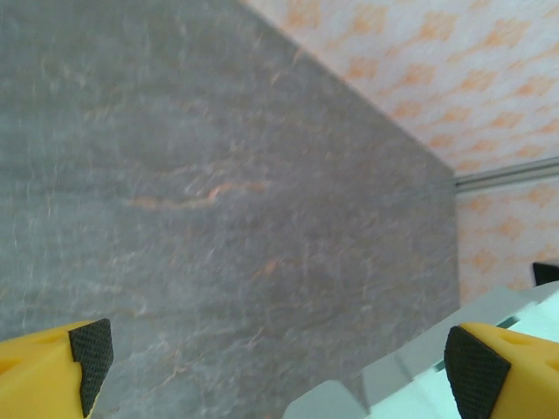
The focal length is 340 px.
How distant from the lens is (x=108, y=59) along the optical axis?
329mm

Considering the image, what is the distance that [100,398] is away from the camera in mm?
282

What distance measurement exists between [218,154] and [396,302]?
408 millimetres

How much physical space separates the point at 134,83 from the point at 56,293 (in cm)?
21.0

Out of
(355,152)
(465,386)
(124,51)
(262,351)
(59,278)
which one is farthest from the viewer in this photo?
(355,152)

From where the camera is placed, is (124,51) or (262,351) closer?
(124,51)

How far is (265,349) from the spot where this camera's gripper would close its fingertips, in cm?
33.1

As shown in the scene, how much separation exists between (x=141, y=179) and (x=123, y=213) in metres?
0.038

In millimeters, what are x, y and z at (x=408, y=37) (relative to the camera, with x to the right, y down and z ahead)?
(195, -252, 498)

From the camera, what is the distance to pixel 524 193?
0.784 m

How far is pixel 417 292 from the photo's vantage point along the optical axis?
647 mm

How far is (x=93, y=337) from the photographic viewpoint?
8.7 centimetres

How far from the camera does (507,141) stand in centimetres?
71.2

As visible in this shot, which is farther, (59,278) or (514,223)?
(514,223)

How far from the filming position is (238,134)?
420 millimetres

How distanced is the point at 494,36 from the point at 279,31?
0.302 metres

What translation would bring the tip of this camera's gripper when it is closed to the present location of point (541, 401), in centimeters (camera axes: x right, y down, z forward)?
(4.7, 0.0, -3.1)

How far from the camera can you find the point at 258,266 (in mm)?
411

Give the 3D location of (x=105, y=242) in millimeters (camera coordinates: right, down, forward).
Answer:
(-151, 28, 303)

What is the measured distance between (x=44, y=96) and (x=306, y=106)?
0.336 m

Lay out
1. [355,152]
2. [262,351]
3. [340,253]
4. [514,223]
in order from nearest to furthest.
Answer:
1. [262,351]
2. [340,253]
3. [355,152]
4. [514,223]

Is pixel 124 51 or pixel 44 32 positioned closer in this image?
pixel 44 32

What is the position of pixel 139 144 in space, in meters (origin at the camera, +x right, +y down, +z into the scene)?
(-0.134, -0.065, 0.337)

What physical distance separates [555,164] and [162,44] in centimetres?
81.7

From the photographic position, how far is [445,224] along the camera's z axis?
0.773m

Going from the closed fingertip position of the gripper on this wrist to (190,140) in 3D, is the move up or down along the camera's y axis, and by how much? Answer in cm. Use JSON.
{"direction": "up", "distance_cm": 11.2}

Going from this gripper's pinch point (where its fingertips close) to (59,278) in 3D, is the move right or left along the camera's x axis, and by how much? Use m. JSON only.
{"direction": "left", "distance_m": 0.176}
